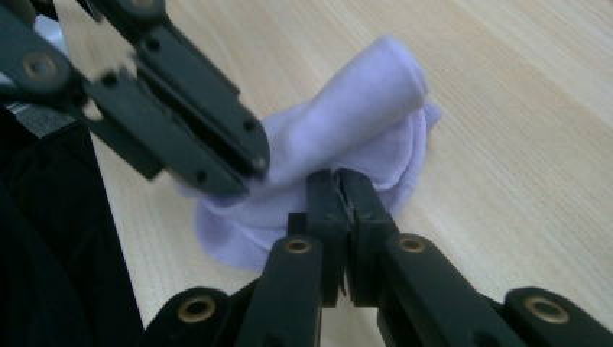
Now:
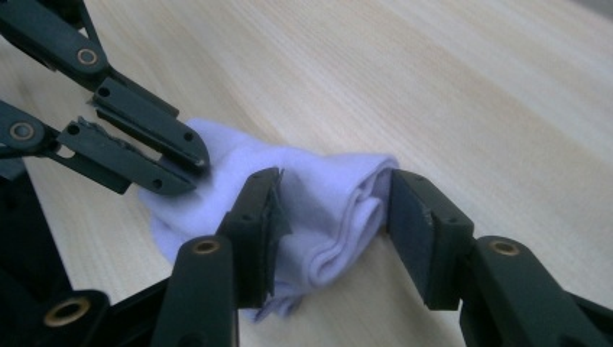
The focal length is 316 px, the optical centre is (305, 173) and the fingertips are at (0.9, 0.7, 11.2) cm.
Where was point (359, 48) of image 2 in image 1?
[446, 55]
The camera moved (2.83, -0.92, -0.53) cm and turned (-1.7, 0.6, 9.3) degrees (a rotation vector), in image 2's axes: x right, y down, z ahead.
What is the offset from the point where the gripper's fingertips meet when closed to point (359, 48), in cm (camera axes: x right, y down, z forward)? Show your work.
Match in image 1: (446, 55)
Lens distortion: small
With the camera's turn undone = (446, 55) rotated by (1.7, -0.6, -9.3) degrees = (422, 23)
Shift in x = 422 - 359 = 63 px
Pixels from centre = 422 - 305 = 117 px
Depth = (focal length × move right - pixels from centre × move ahead) / shift = (316 × 2.83 - 117 × (-0.53)) / 63 = (894.28 - (-62.01)) / 63 = 956.29 / 63 = 15.2 cm
Right of the camera = (x - centre x) × depth / focal length = (359 - 305) × 15.2 / 316 = 2.6 cm
Down from the camera = (y - centre y) × depth / focal length = (48 - 173) × 15.2 / 316 = -6.0 cm
From the fingertips = (right, down, depth) - fingertips = (2.6, -6.0, 15.2) - (0.9, 0.7, 11.2) = (1.7, -6.7, 4.0) cm
Would the fingertips close on that exact spot? no
